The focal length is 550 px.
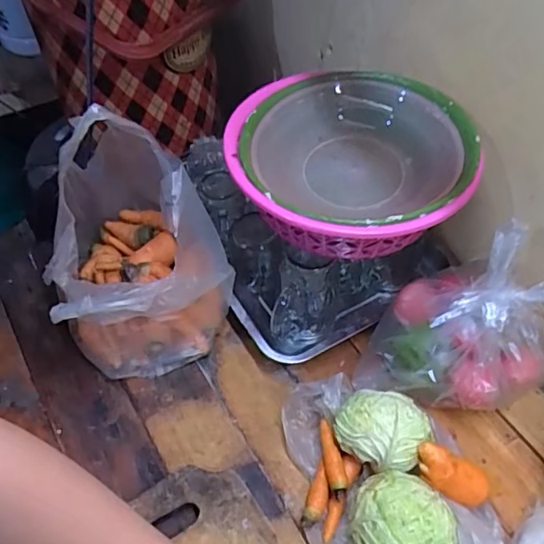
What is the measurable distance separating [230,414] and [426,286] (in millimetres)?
255

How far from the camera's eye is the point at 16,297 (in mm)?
699

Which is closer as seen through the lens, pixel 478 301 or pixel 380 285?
pixel 478 301

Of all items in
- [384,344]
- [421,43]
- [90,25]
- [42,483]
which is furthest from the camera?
[90,25]

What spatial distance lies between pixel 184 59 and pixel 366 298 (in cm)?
44.6

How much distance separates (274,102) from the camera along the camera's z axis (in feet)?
2.103

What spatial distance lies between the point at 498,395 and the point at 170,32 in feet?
2.048

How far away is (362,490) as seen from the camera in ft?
1.653

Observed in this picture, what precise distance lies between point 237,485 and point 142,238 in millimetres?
318

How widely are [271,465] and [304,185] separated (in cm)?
30.3

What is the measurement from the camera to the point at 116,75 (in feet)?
2.594

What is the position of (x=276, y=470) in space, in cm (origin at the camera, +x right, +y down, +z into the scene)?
(0.5, 20.8, 57.6)

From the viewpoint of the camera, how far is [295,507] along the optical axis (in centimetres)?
55.2

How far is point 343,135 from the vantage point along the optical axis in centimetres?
64.7

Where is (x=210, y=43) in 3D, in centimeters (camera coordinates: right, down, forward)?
(-9.9, -36.6, 89.8)

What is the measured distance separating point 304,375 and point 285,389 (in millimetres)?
46

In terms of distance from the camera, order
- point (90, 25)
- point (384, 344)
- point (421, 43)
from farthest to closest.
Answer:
point (90, 25), point (421, 43), point (384, 344)

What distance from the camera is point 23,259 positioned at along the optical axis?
0.750m

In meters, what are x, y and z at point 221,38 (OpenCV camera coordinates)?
(-0.082, -0.377, 0.908)

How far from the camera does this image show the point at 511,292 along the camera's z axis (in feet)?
1.753

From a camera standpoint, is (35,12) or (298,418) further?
(35,12)

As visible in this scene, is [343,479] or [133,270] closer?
[343,479]

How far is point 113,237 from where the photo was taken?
703 millimetres
